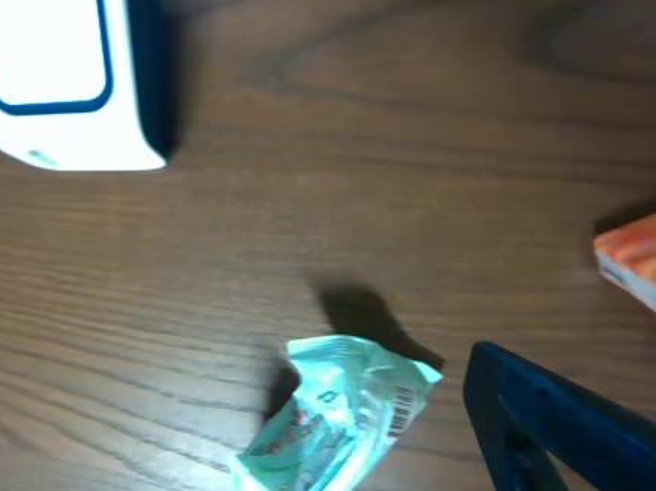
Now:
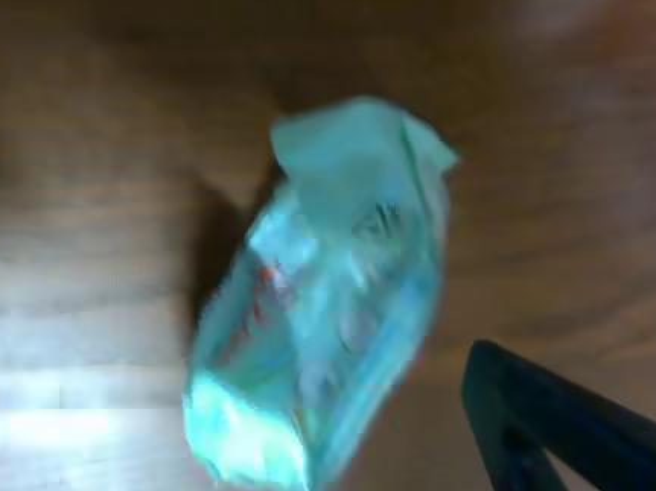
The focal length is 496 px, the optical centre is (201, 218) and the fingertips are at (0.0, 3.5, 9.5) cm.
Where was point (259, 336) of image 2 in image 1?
[285, 447]
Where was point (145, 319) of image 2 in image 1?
[236, 423]
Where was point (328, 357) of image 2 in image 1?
[307, 469]
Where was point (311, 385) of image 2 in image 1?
[300, 482]
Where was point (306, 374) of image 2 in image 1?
[300, 476]
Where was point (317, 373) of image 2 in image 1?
[305, 476]
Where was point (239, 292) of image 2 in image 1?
[282, 421]
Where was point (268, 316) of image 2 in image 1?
[292, 438]
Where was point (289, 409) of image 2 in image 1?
[278, 490]
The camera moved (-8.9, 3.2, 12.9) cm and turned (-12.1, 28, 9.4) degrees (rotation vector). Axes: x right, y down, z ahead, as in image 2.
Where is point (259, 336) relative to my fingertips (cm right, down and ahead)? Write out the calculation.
In image 1: (285, 447)
Lens distortion: small
Corrected for the turn = (285, 447) rotated by (12.1, -28, -9.4) degrees = (66, 336)
Parallax in x = 66 - 259 = -193 px
Pixels from centre = 66 - 201 = -135 px
Depth = (focal length * move right - pixels from centre * move ahead) / parallax = (496 * (-8.9) - (-135) * 12.9) / (-193) = (-4414.4 - (-1741.5)) / (-193) = -2672.9 / (-193) = 13.8 cm
Right of the camera = (x - centre x) * depth / focal length = (259 - 201) * 13.8 / 496 = 1.6 cm
Down from the camera = (y - centre y) * depth / focal length = (336 - 218) * 13.8 / 496 = 3.3 cm
From the fingertips = (right, down, depth) - fingertips = (1.6, 3.3, 13.8) - (0.0, 3.5, 9.5) = (1.6, -0.2, 4.3) cm
Would the fingertips close on that exact spot? no
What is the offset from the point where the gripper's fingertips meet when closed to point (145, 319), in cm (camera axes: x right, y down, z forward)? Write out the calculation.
In image 1: (236, 423)
Lens distortion: small
Corrected for the turn = (236, 423) rotated by (12.1, -28, -9.4) degrees = (13, 329)
Parallax in x = 13 - 145 = -132 px
Pixels from centre = 13 - 201 = -188 px
Depth = (focal length * move right - pixels from centre * move ahead) / parallax = (496 * (-8.9) - (-188) * 12.9) / (-132) = (-4414.4 - (-2425.2)) / (-132) = -1989.2 / (-132) = 15.1 cm
Right of the camera = (x - centre x) * depth / focal length = (145 - 201) * 15.1 / 496 = -1.7 cm
Down from the camera = (y - centre y) * depth / focal length = (319 - 218) * 15.1 / 496 = 3.1 cm
From the fingertips = (right, down, depth) - fingertips = (-1.7, 3.1, 15.1) - (0.0, 3.5, 9.5) = (-1.7, -0.4, 5.6) cm
Would the fingertips close on that exact spot? no
